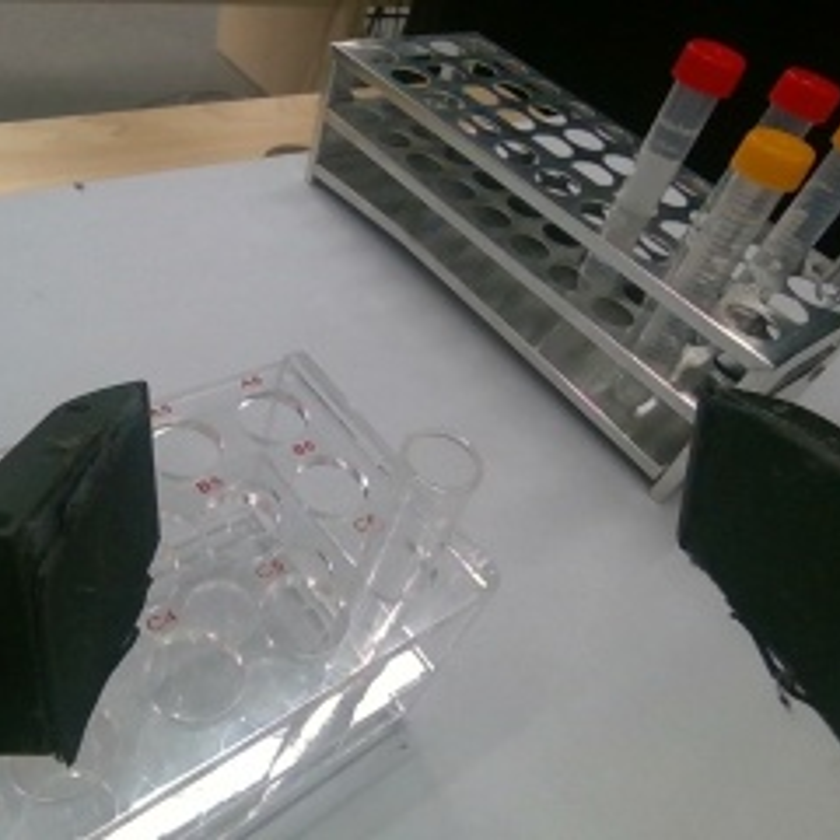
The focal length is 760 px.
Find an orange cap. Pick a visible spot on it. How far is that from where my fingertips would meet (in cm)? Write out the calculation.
Where the fingertips would meet: at (407, 470), depth: about 11.4 cm
Orange cap: at (771, 155), depth: about 22.8 cm
Ahead = object depth - fingertip depth = 22.8 - 11.4 = 11.4 cm
Right of the fingertips: about 12.0 cm
Down from the fingertips: about -8.7 cm
Straight-line distance = sqrt(ahead^2 + right^2 + down^2) = sqrt(11.4^2 + 12.0^2 + (-8.7)^2) = 18.7 cm
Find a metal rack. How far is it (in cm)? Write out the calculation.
Position in the image: (418, 106)
Opposite edges: (479, 313), (635, 143)
Size in the image = sqrt((635 - 479)^2 + (313 - 143)^2) = 231 px
Physical size: about 10.6 cm
Depth = focal length * physical size / size in the image = 760 * 10.6 / 231 = 34.9 cm
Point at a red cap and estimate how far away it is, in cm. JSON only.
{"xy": [712, 64], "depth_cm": 25.5}
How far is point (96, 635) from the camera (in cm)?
7.7
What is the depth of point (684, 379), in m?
0.277
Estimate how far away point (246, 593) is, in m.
0.150
